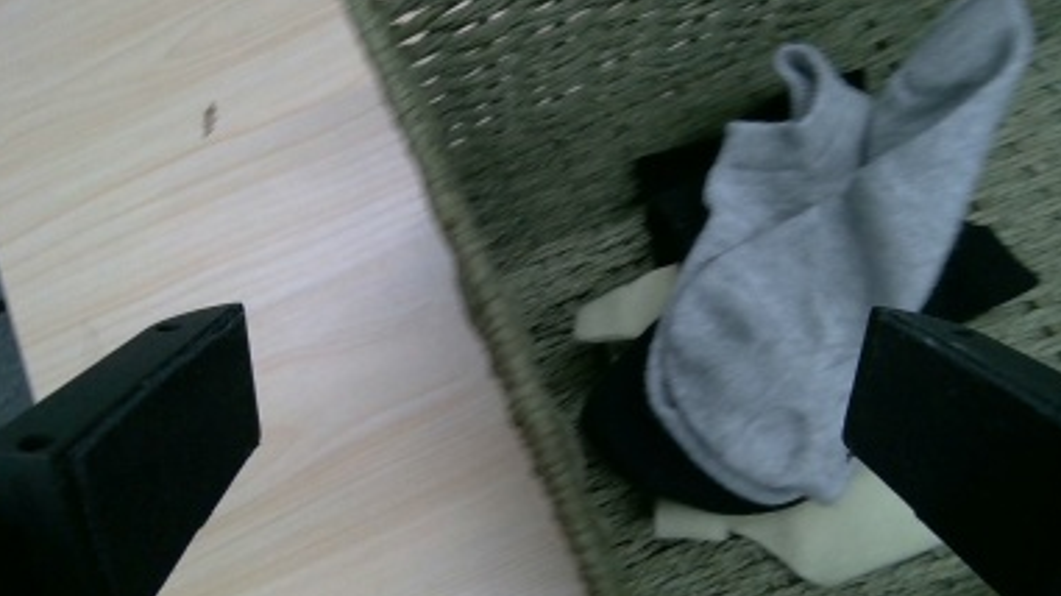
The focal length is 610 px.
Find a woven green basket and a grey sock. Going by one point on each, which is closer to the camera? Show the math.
Woven green basket: at (555, 82), depth ≈ 21.3 cm
Grey sock: at (839, 185), depth ≈ 17.7 cm
Depths: 17.7 < 21.3
Answer: grey sock
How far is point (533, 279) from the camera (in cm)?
23.7
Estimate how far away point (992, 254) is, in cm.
20.7
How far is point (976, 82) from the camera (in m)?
0.15
